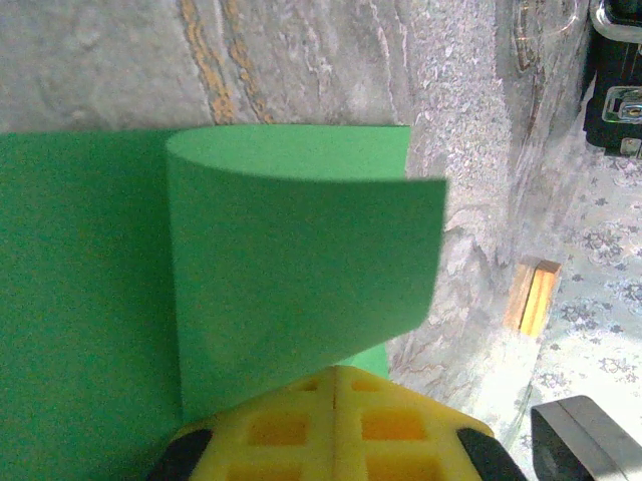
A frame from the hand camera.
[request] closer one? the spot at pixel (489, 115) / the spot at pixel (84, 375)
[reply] The spot at pixel (84, 375)
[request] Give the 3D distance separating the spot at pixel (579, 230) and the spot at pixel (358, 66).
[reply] 571 mm
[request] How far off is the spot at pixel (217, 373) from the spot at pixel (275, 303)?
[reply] 16 mm
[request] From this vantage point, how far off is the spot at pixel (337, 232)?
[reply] 64 mm
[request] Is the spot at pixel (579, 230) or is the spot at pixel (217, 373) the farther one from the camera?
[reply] The spot at pixel (579, 230)
